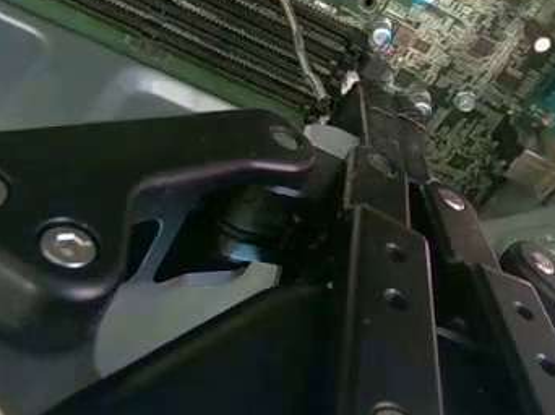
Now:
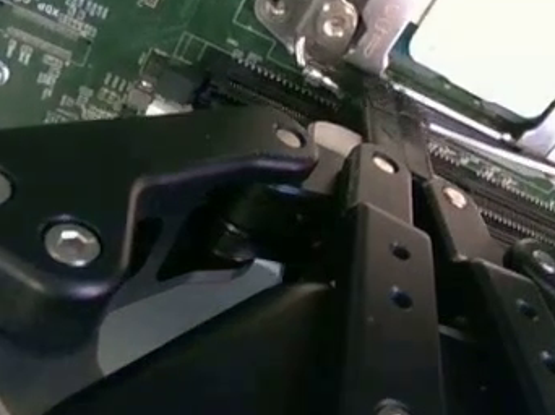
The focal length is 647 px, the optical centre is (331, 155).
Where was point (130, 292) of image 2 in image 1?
on the gripper
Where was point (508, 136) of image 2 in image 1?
out of view
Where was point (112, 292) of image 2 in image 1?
on the gripper
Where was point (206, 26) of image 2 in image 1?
out of view
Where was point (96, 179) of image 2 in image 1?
on the gripper
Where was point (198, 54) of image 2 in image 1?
out of view
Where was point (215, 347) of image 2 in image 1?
on the gripper
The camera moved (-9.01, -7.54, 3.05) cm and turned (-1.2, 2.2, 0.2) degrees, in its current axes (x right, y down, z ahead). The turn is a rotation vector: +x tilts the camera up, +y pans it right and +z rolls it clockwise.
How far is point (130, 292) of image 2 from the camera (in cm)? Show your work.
In image 1: it moves with the camera, so can't triangulate
Estimated depth ≈ 9.1 cm
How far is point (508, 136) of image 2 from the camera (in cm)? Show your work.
In image 1: out of view, so can't triangulate
Estimated depth ≈ 15.9 cm
